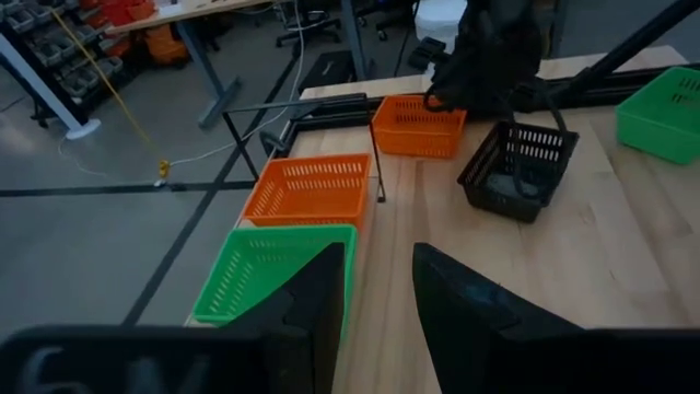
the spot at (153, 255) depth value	182 centimetres
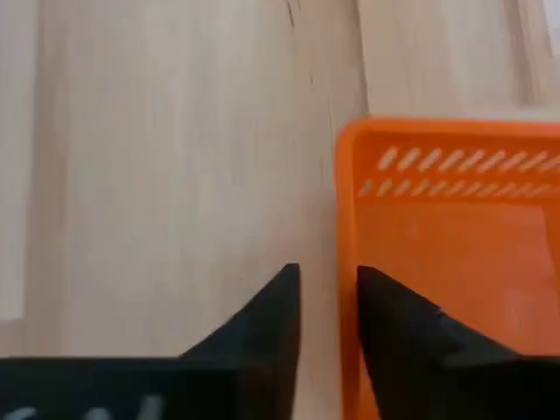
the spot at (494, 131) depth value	10 centimetres
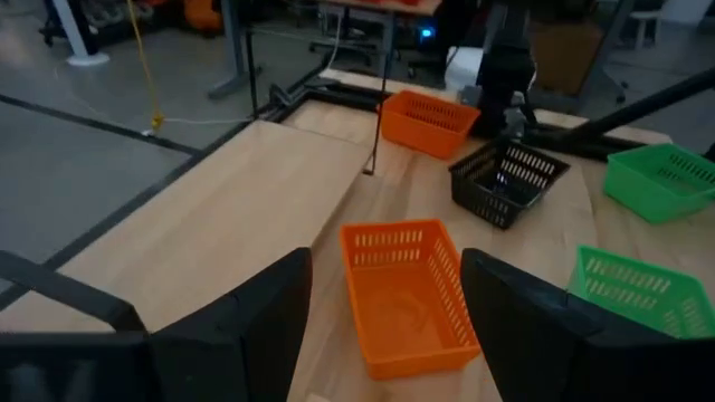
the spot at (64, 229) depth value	156 centimetres
